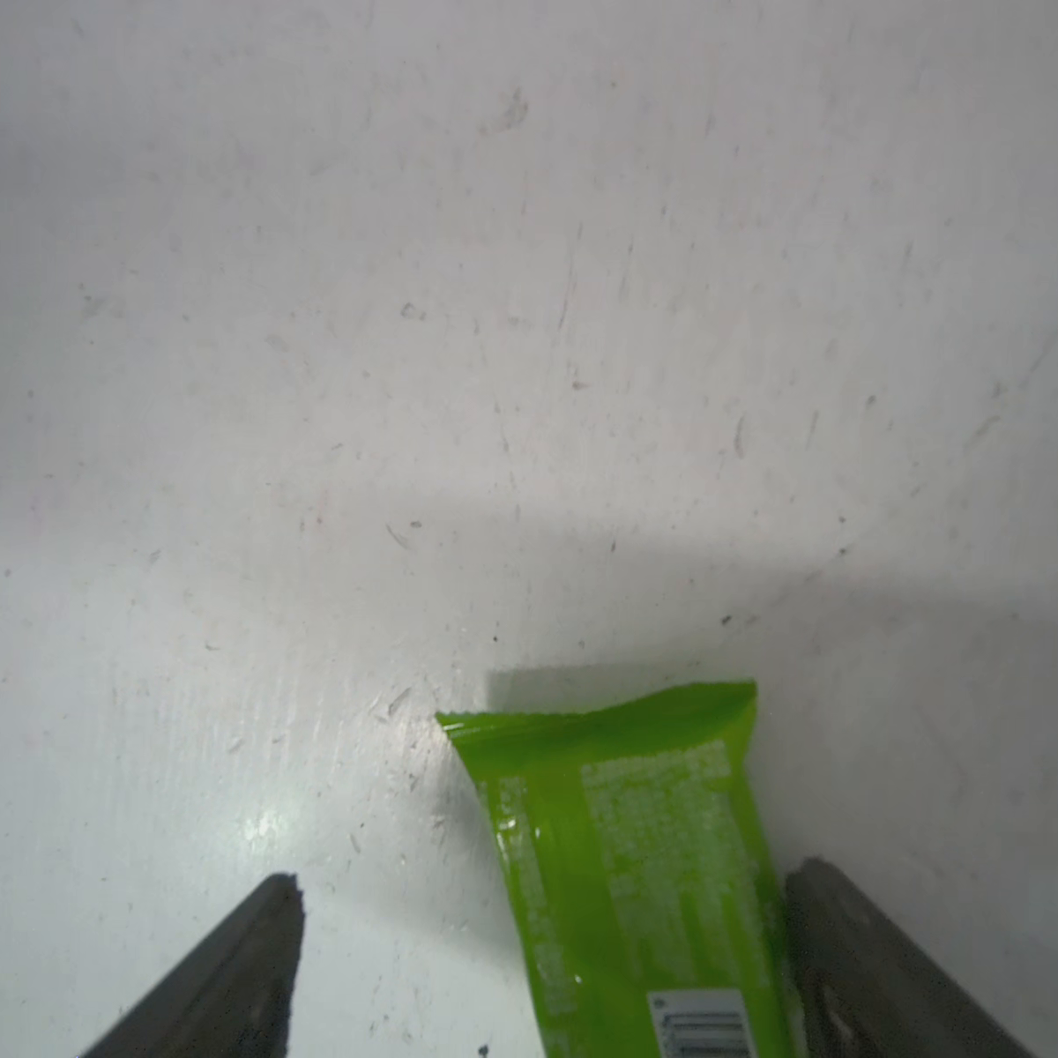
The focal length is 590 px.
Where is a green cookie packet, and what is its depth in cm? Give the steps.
Pixel: (614, 795)
Edge pixels: (511, 898), (773, 867)
Apparent span = √((773 - 511)² + (898 - 867)²) = 264 px
Physical span ≈ 4.0 cm
Distance from the camera = focal length · physical span / apparent span = 590 · 4.0 / 264 = 8.9 cm
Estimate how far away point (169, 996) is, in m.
0.068
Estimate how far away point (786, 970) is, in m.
0.087
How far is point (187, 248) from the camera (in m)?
0.132
